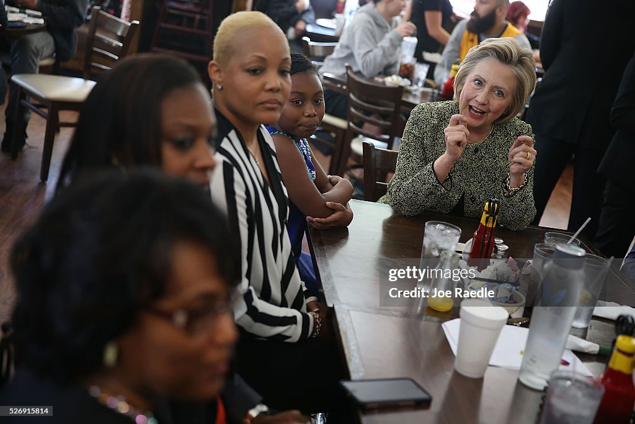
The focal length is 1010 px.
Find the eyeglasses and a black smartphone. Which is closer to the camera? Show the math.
Eyeglasses: at (200, 315), depth ~ 121.0 cm
Black smartphone: at (387, 393), depth ~ 147.1 cm
Comparison: 121.0 < 147.1
Closer: eyeglasses
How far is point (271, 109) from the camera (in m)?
1.810
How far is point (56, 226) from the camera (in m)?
1.185
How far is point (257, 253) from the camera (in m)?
1.790
